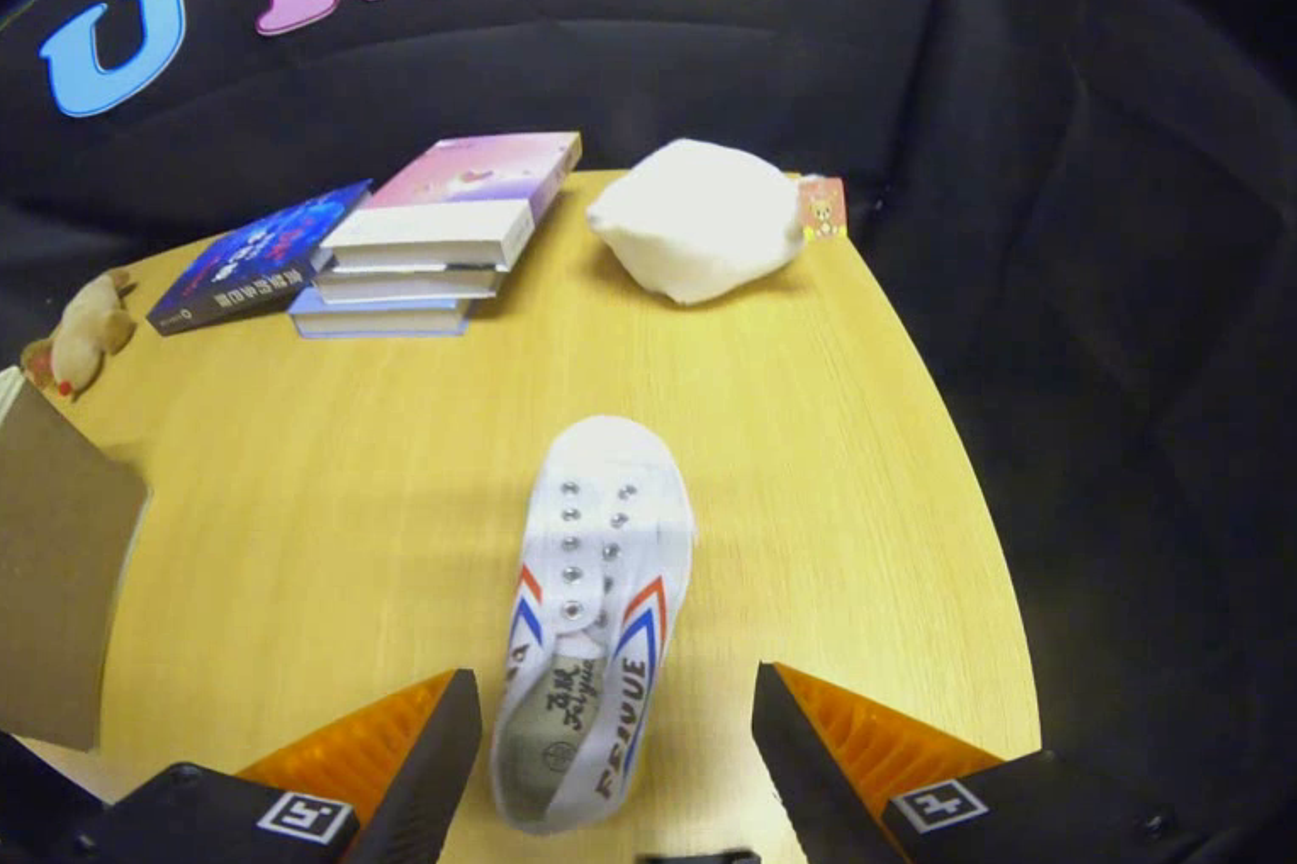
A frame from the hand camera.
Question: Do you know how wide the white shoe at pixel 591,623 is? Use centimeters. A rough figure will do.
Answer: 7 cm

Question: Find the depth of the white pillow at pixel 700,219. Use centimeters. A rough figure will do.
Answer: 36 cm

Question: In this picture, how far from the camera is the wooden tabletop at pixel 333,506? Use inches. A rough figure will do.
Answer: 13 in

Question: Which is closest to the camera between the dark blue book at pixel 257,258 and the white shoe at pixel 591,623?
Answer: the white shoe

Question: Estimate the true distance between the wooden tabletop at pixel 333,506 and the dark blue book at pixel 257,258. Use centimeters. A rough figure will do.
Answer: 33 cm

